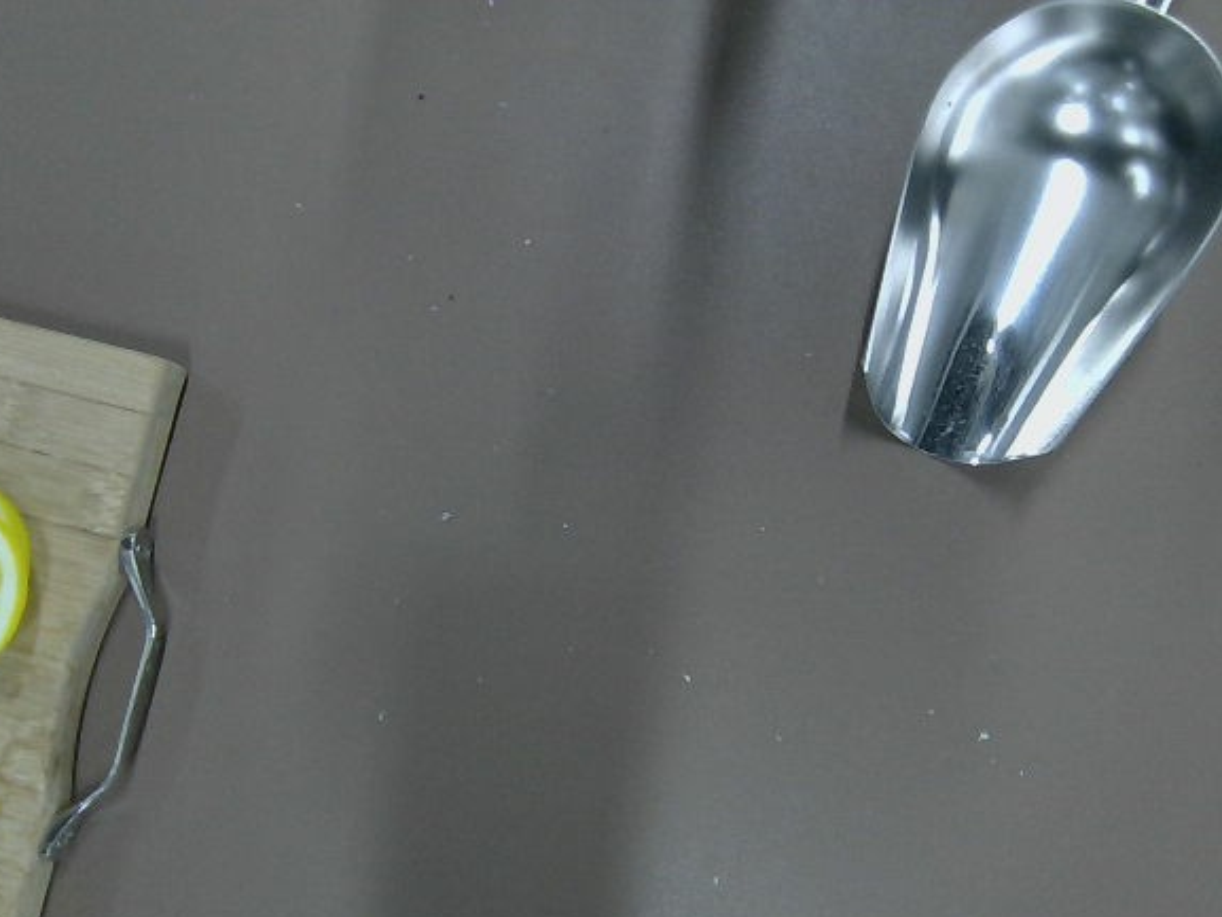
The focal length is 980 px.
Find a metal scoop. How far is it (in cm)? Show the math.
Pixel: (1049, 231)
Opposite edges: (917, 142), (1164, 306)
Size in the image = sqrt((1164 - 917)^2 + (306 - 142)^2) = 296 px
Physical size: about 9.6 cm
Depth = focal length * physical size / size in the image = 980 * 9.6 / 296 = 31.8 cm
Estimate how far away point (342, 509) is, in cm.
35.5
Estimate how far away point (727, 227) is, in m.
0.35
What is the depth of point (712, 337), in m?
0.35
